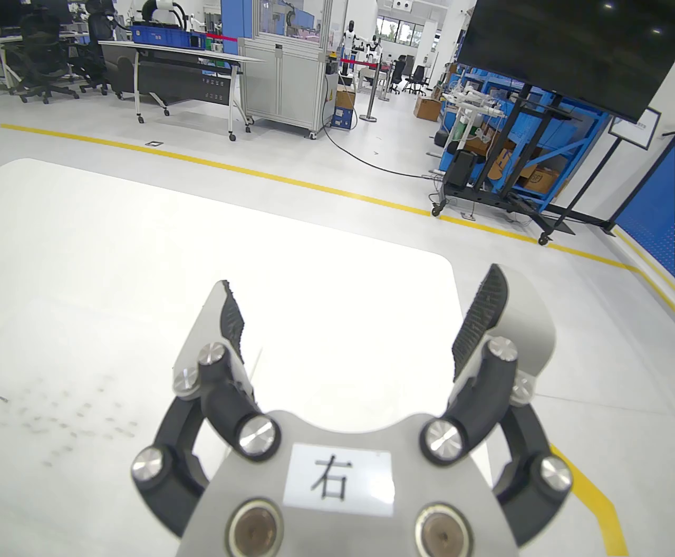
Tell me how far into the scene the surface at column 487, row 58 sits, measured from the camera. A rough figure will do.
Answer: 1.58m
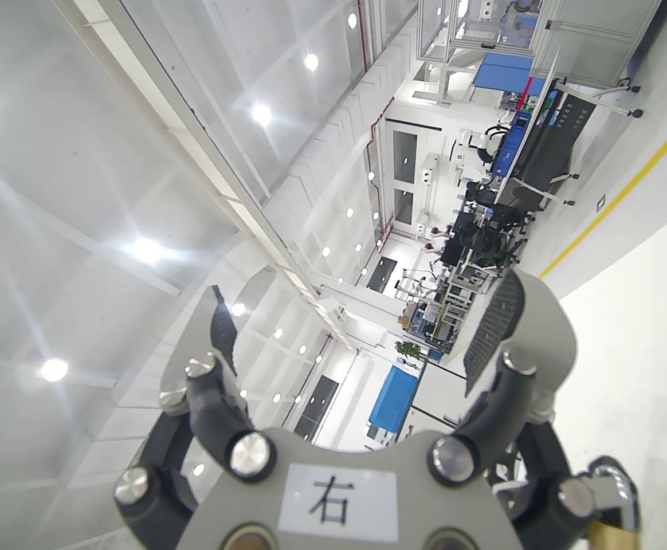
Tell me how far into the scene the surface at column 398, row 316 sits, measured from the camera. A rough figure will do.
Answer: 6.31m
